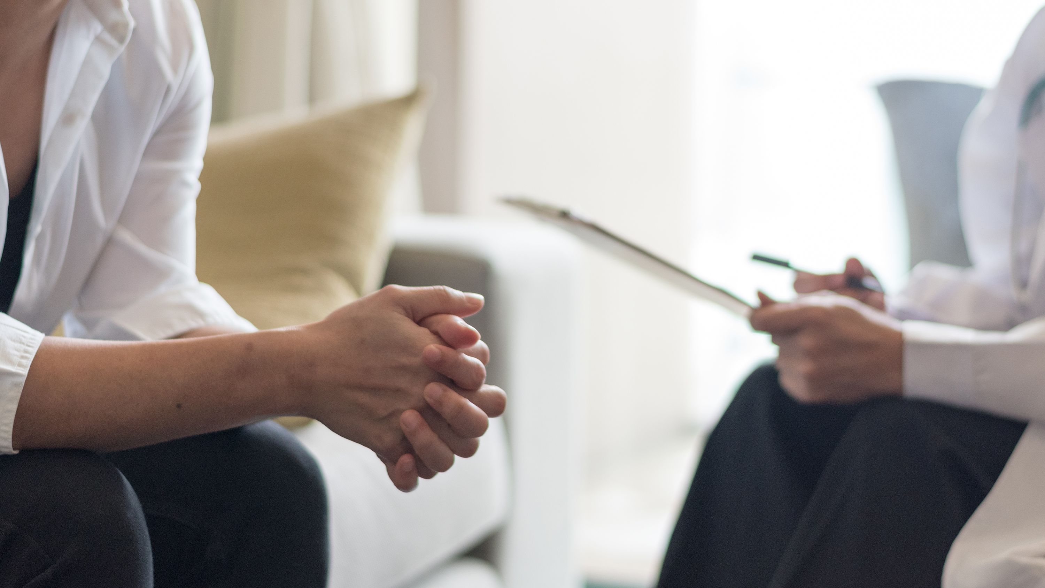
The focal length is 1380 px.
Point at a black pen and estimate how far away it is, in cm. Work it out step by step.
Location: (849, 278)
Endpoints: (751, 256), (881, 287)
Size in pixels = sqrt((881 - 751)^2 + (287 - 256)^2) = 134 px
Real size: about 15.1 cm
Distance = focal length * real size / size in pixels = 1380 * 15.1 / 134 = 155.5 cm
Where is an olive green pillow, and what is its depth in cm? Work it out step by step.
Location: (303, 207)
Endpoints: (222, 295), (416, 91)
Size in pixels = sqrt((416 - 222)^2 + (295 - 91)^2) = 282 px
Real size: about 37.0 cm
Distance = focal length * real size / size in pixels = 1380 * 37.0 / 282 = 181.1 cm
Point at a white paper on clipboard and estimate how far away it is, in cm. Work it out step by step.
Location: (632, 253)
Endpoints: (501, 199), (749, 312)
Size in pixels = sqrt((749 - 501)^2 + (312 - 199)^2) = 273 px
Real size: about 27.3 cm
Distance = focal length * real size / size in pixels = 1380 * 27.3 / 273 = 138.0 cm
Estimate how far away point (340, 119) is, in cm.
190.0
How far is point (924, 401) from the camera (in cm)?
139.3
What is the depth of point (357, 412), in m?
1.213
